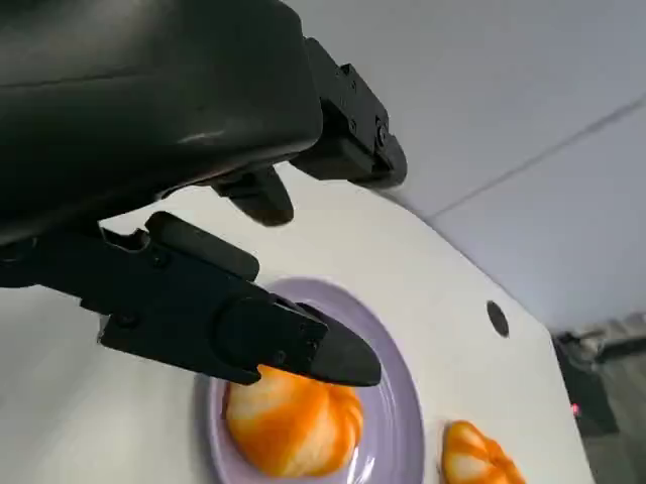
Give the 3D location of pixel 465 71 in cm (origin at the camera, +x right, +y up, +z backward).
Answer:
(14.7, 18.6, -42.2)

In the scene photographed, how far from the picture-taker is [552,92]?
42.5 centimetres

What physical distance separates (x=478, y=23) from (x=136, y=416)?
1.439ft

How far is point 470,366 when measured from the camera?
0.500m

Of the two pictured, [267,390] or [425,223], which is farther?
[425,223]

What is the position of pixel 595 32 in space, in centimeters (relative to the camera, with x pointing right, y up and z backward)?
(25.6, 20.3, -37.7)

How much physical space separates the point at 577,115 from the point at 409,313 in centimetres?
29.2

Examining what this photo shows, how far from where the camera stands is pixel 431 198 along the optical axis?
563 millimetres

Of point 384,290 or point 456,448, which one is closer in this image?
point 456,448

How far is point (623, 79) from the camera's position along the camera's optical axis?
0.404m

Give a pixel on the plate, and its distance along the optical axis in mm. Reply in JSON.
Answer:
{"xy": [393, 394], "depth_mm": 361}

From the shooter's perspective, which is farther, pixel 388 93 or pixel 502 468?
pixel 388 93

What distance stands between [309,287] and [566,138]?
14.13 inches

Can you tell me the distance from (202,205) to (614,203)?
1.693 ft

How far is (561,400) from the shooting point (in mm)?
638

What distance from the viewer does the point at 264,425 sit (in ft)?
0.767

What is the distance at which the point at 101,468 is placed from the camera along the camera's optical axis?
0.203 m

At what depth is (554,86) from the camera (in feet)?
1.380
